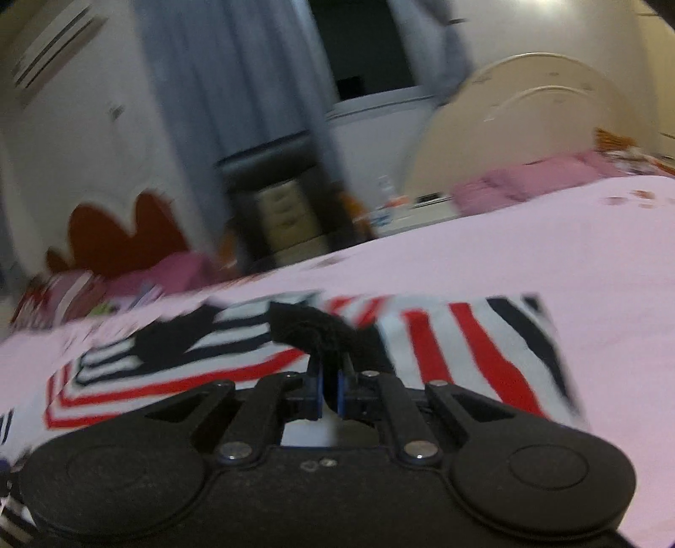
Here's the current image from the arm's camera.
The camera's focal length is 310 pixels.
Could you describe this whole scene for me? A black gripper reaches over a bed with a pink sheet, where a striped garment in red, white and black is spread out. Behind it are a dark chair, blue-grey curtains by a window and a cream rounded headboard with pink pillows. An air conditioner is mounted on the wall at the upper left.
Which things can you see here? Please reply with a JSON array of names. ["black gripper", "striped garment", "pink bed sheet", "pink pillows", "cream headboard", "dark chair", "blue-grey curtains", "window", "air conditioner"]
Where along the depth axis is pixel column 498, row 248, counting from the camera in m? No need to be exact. 0.3
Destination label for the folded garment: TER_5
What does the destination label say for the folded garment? The destination label says TER_5.
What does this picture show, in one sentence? It shows a robot-style gripper holding dark fabric above a striped garment laid on a pink bed in a bedroom.
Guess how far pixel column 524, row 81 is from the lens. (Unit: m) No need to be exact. 1.1
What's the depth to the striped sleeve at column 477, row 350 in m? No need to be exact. 0.2
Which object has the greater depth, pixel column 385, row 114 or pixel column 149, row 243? pixel column 149, row 243
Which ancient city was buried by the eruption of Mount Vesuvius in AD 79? Pompeii was buried by that eruption, along with nearby towns such as Herculaneum.
